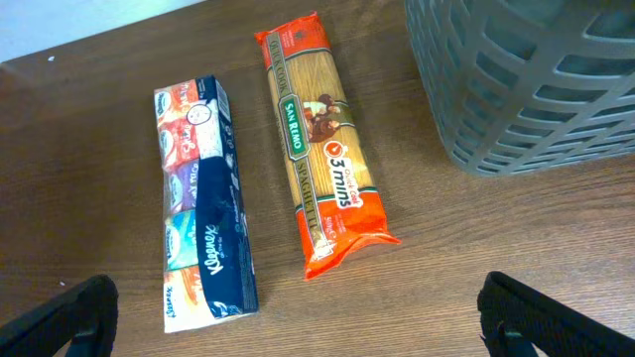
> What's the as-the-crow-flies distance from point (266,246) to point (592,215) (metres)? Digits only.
0.315
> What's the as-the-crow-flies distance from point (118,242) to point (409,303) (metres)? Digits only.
0.339
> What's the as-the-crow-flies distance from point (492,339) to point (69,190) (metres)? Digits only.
0.508
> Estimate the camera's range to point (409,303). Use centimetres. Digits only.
30.1
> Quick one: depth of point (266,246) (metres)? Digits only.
0.346
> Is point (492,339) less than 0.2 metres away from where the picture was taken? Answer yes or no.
Yes.
